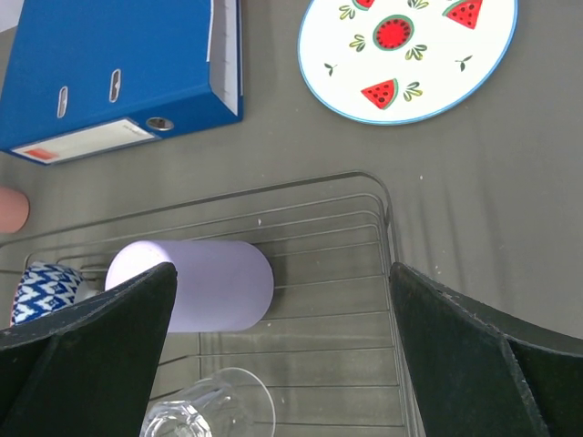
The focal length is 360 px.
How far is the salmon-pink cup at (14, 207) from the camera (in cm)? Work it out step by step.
Real span ≈ 6.0 cm
Opposite edges: (14, 190), (14, 232)
Span in the image = 232 - 190 = 42 px
Depth = focal length · real span / span in the image = 360 · 6.0 / 42 = 51.4 cm
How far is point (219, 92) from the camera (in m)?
0.367
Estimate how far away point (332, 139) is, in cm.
37.2
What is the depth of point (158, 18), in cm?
39.4
